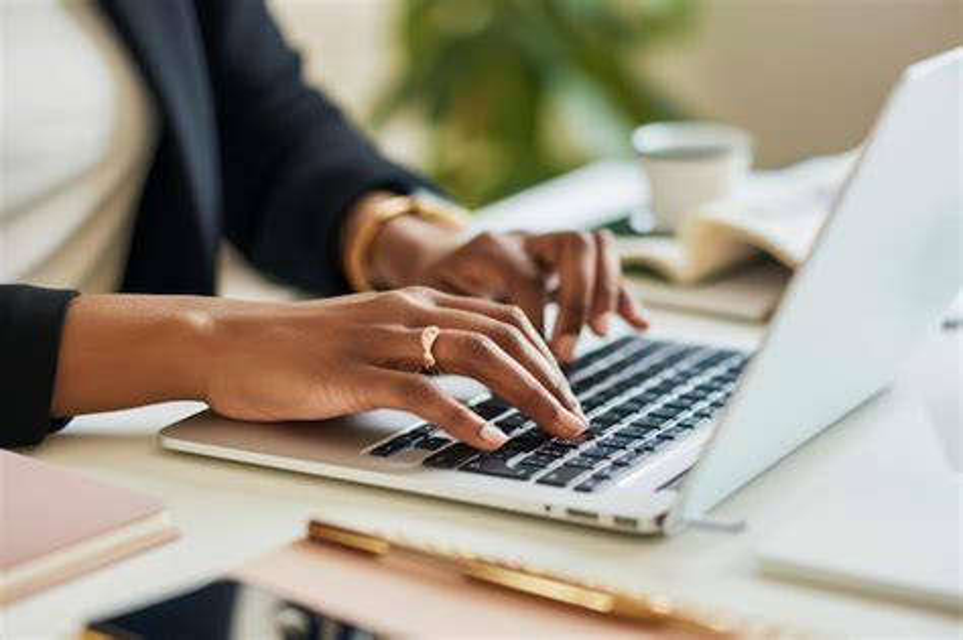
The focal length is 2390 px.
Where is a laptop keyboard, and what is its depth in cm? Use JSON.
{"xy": [612, 407], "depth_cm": 131.7}
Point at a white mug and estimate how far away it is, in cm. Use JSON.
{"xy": [689, 165], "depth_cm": 175.2}
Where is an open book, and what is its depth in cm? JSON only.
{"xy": [746, 224], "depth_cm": 159.3}
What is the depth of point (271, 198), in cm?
179.1
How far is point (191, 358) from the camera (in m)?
1.287
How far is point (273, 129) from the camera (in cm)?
180.7
